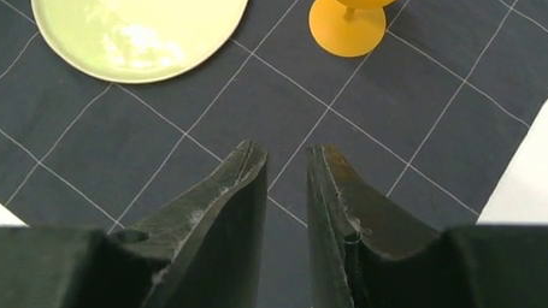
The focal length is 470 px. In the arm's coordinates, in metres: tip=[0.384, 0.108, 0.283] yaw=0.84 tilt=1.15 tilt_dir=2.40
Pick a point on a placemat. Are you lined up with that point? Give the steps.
Placemat: at (431, 116)
Where the gripper would land, going straight down: (281, 199)
Gap right in the image ≈ 0.137 m
Gap up in the image ≈ 0.075 m
Image right, in the arm's axes = (cos(yaw), sin(yaw)) = (cos(0.84), sin(0.84)) = (0.667, 0.745)
Image up, in the arm's axes = (-sin(yaw), cos(yaw)) = (-0.745, 0.667)
Move = gap right · image right + gap up · image up = 0.137 · (0.667, 0.745) + 0.075 · (-0.745, 0.667) = (0.036, 0.152) m
Goal = tip + move = (0.384, 0.108) + (0.036, 0.152) = (0.420, 0.260) m
Distance to move = √(0.036² + 0.152²) = 0.156 m
Lined up (within 0.02 m)? 0.156 ≥ 0.02, so no
